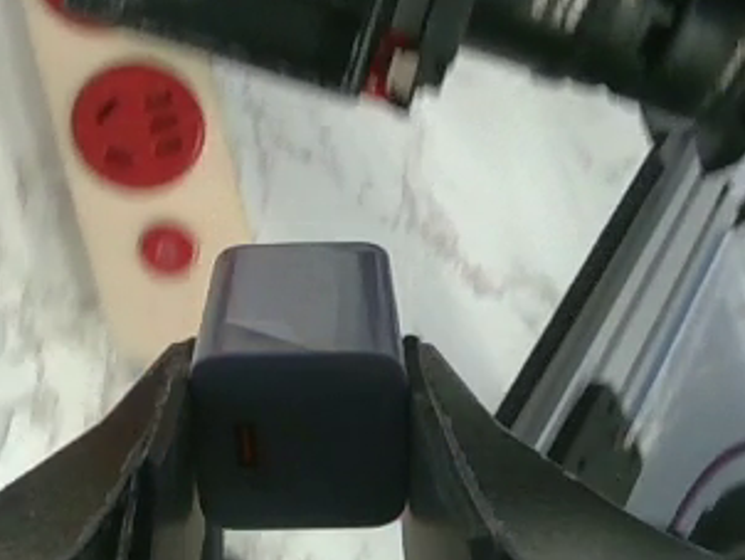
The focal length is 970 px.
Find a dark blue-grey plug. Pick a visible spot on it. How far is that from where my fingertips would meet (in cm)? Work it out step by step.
Where the fingertips would meet: at (304, 368), depth ≈ 14.9 cm
Dark blue-grey plug: at (297, 361), depth ≈ 12.2 cm
Ahead = object depth - fingertip depth = 12.2 - 14.9 = -2.7 cm
Right of the fingertips ≈ -0.1 cm
Down from the fingertips ≈ -0.4 cm
Total distance = √(ahead² + right² + down²) = √((-2.7)² + (-0.1)² + (-0.4)²) = 2.7 cm
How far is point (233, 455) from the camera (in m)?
0.124
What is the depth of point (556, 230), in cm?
49.7
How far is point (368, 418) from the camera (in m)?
0.123
